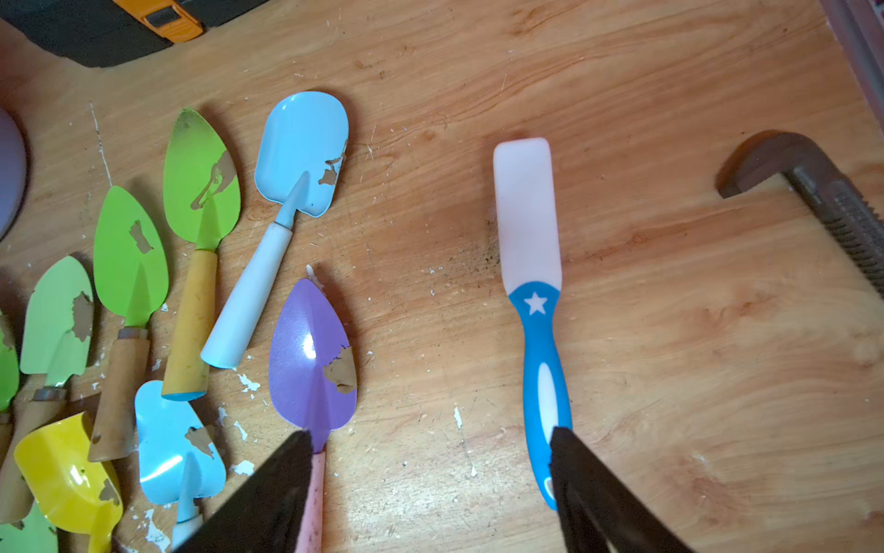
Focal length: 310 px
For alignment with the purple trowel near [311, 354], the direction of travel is left.
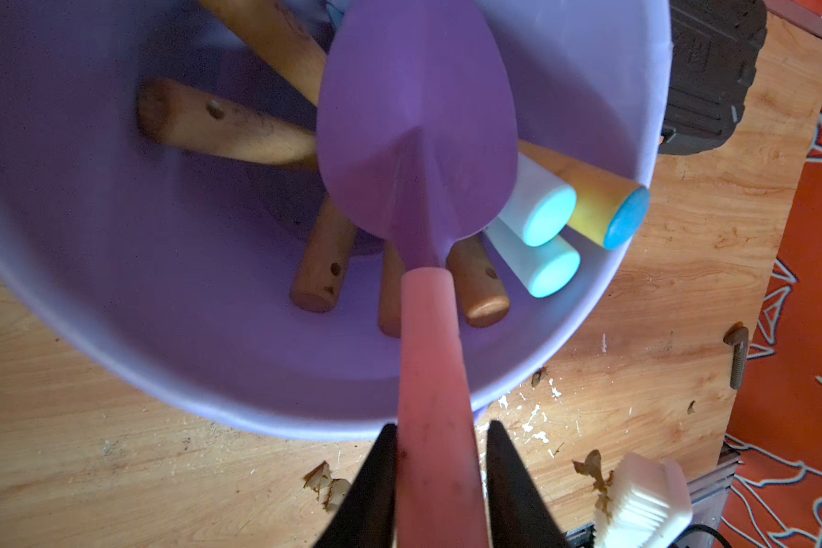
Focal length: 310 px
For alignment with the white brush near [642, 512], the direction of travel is right.
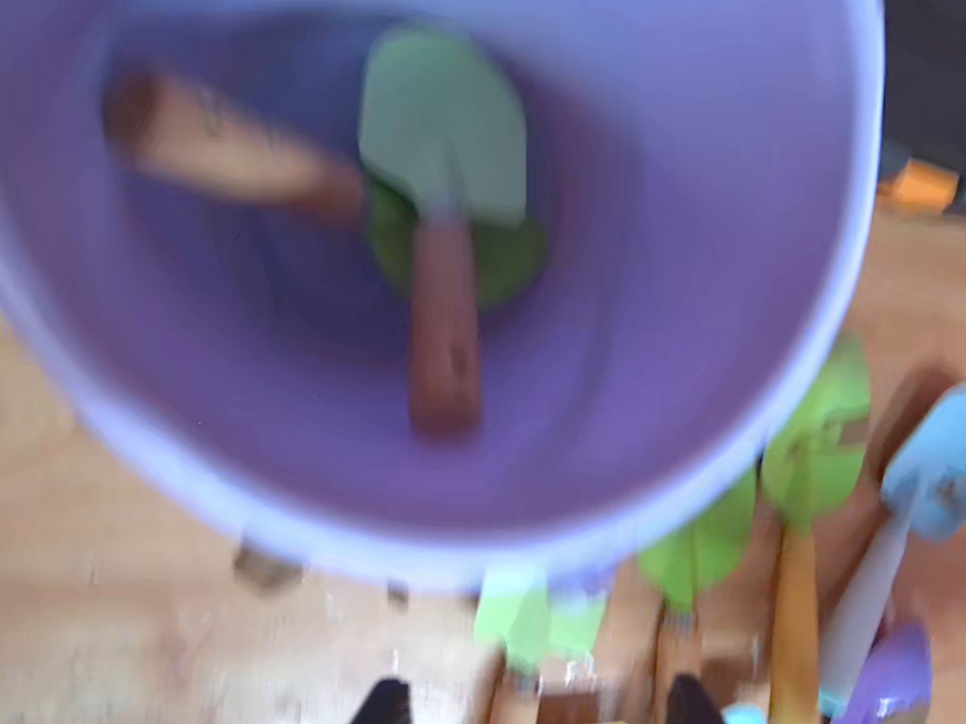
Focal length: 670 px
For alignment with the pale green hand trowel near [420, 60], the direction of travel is left.
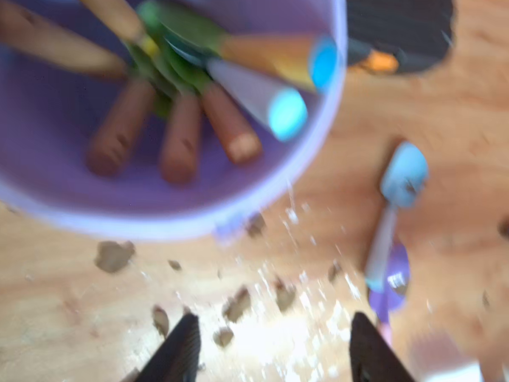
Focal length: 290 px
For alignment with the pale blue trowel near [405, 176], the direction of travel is right.
